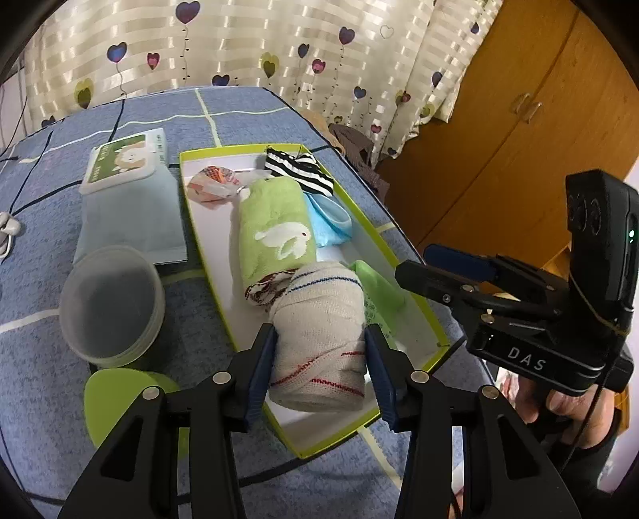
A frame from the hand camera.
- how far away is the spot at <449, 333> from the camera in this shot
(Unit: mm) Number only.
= 228
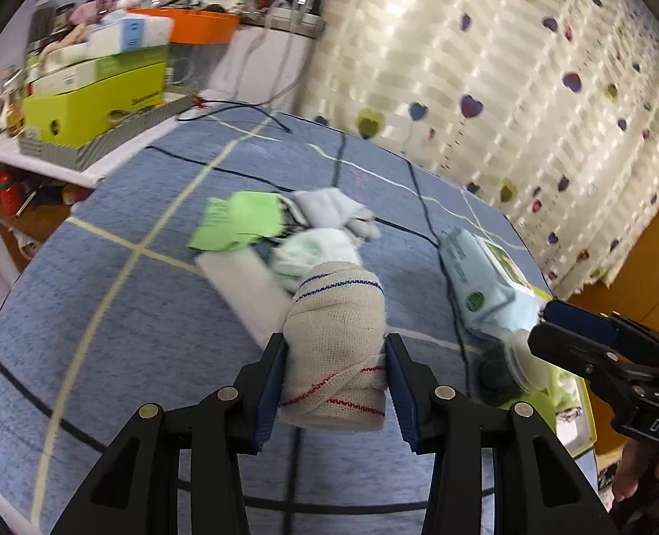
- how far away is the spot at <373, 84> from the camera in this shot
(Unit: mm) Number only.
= 506
